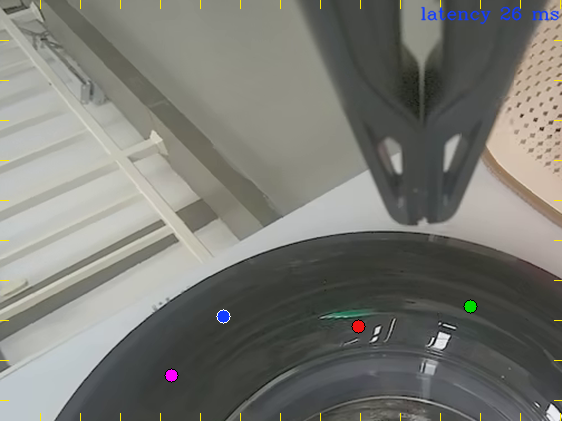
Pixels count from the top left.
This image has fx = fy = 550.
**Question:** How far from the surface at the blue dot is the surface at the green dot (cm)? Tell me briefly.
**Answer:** approx 21.4 cm

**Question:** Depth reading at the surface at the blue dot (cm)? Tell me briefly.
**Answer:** Looks like 47.4 cm.

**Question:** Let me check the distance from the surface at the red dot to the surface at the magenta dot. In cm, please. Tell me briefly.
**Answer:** Roughly 15.9 cm in a straight line.

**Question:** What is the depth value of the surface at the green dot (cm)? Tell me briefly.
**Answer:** Looks like 46.5 cm.

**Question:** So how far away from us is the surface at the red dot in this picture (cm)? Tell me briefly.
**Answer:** Somewhere near 48.8 cm.

